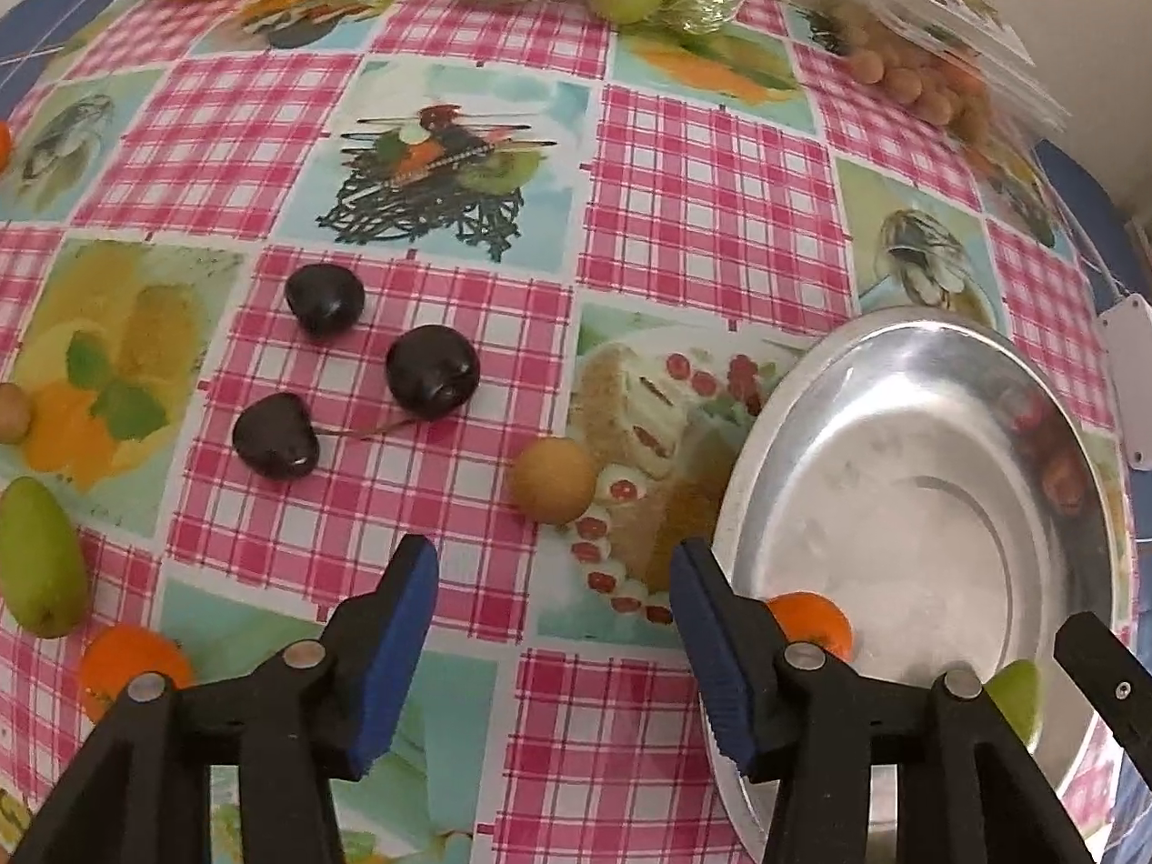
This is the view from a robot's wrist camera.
How wide does the brown round fruit at 553,479 measure? (in inches)
Answer:
1.0 inches.
How far away does the steel bowl at 857,379 sit from the point where this was shot? (in inches)
Answer:
7.2 inches.
What's the length of the vector from the steel bowl at 857,379 to the small orange at 812,620? (in inches)
Answer:
3.6 inches.
